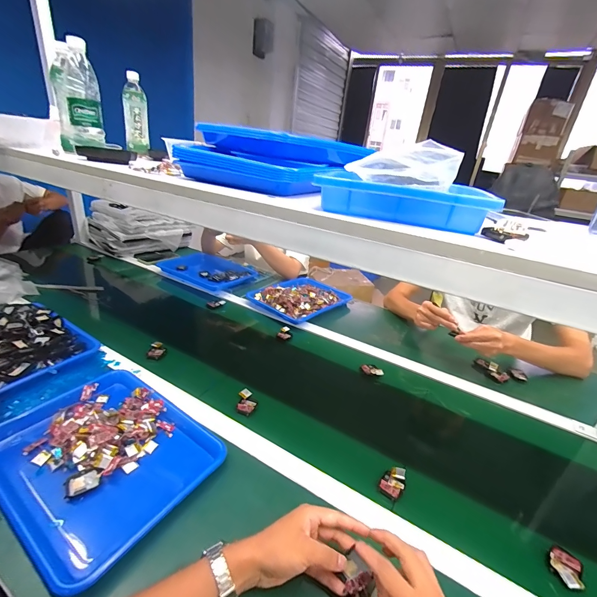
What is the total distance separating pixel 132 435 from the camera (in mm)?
531

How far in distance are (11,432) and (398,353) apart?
87.8cm

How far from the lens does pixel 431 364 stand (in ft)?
3.23

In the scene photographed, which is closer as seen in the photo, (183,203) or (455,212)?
(455,212)

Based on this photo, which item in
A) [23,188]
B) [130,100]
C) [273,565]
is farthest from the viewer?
[23,188]

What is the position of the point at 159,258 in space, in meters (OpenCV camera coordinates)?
(-0.579, -0.164, 1.327)

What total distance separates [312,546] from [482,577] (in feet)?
0.85

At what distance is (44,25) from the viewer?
103.3 centimetres

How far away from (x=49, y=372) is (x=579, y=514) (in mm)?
1168

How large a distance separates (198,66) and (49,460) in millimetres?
2358

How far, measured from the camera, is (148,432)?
1.806ft

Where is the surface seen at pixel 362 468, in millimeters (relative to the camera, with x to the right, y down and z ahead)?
(108, 286, 539)

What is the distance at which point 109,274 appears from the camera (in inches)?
50.38

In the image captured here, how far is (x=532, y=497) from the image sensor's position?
2.876ft

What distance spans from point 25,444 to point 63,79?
2.248ft

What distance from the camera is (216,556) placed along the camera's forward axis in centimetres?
36.2

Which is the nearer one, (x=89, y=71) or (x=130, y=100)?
(x=89, y=71)

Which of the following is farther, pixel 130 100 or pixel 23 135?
pixel 130 100

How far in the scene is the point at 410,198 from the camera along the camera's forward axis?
37.6cm

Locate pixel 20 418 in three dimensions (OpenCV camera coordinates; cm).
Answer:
(-47.0, 20.3, 54.0)

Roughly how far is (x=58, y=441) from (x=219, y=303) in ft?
1.87

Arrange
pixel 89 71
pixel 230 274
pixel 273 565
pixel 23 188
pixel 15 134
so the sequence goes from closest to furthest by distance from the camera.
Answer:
1. pixel 273 565
2. pixel 89 71
3. pixel 15 134
4. pixel 230 274
5. pixel 23 188

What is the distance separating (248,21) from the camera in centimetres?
220.4
